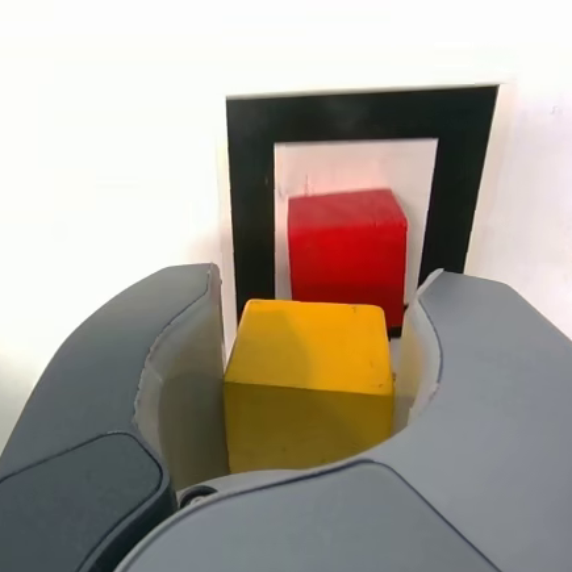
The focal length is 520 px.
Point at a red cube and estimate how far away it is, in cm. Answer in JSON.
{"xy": [346, 237], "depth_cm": 17.3}
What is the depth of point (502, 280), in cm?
21.6
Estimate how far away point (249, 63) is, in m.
0.187
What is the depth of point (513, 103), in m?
0.183
